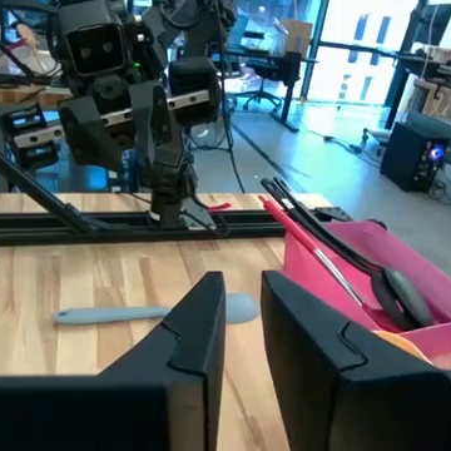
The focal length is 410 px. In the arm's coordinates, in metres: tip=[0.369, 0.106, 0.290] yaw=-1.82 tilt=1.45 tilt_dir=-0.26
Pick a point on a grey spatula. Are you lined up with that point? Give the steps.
Grey spatula: pixel (150, 312)
Where the gripper would land if lowered vertically: below the image
Offset right in the image ≈ -0.066 m
Offset up in the image ≈ 0.332 m
Image right, in the arm's axes = (cos(yaw), sin(yaw)) = (cos(-1.82), sin(-1.82)) = (-0.247, -0.969)
Image up, in the arm's axes = (-sin(yaw), cos(yaw)) = (0.969, -0.247)
Move = offset right × image right + offset up × image up = -0.066 × (-0.247, -0.969) + 0.332 × (0.969, -0.247) = (0.338, -0.018) m
New position = tip + move = (0.369, 0.106) + (0.338, -0.018) = (0.707, 0.088) m
Distance to move = √(0.338² + (-0.018)²) = 0.338 m
Lined up (within 0.02 m)? 0.338 ≥ 0.02, so no
